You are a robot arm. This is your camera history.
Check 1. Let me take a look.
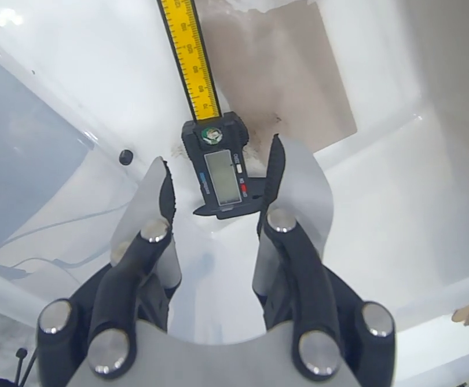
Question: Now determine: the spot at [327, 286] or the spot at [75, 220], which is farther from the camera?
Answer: The spot at [75, 220].

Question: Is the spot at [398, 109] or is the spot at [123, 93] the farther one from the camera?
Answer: The spot at [398, 109].

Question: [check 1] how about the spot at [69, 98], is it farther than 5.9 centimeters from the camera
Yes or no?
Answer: Yes.

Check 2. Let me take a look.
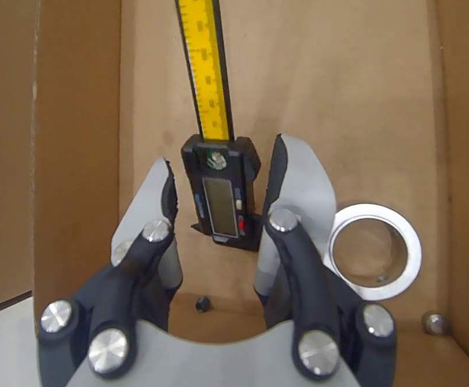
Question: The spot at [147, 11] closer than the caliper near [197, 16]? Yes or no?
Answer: No.

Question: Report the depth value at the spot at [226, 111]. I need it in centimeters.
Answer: 10.5 centimeters.

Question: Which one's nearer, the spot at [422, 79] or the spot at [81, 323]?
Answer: The spot at [81, 323].

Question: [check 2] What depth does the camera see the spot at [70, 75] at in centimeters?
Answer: 15.1 centimeters.

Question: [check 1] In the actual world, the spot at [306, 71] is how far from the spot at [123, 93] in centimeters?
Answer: 9.9 centimeters.

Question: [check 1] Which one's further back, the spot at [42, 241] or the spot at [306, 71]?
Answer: The spot at [306, 71].

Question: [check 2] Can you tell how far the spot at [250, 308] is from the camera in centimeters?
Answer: 17.7 centimeters.

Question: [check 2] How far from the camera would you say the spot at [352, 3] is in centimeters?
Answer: 15.0 centimeters.

